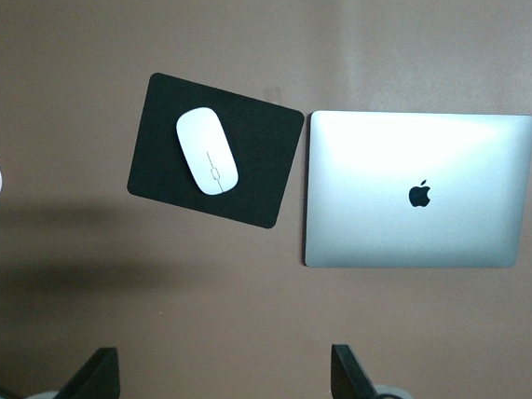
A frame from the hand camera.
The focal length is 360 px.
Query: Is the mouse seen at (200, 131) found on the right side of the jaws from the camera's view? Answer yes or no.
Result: No.
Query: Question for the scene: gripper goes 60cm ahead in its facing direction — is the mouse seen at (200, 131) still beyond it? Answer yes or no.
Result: No.
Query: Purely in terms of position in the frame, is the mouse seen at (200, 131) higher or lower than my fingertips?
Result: Higher.
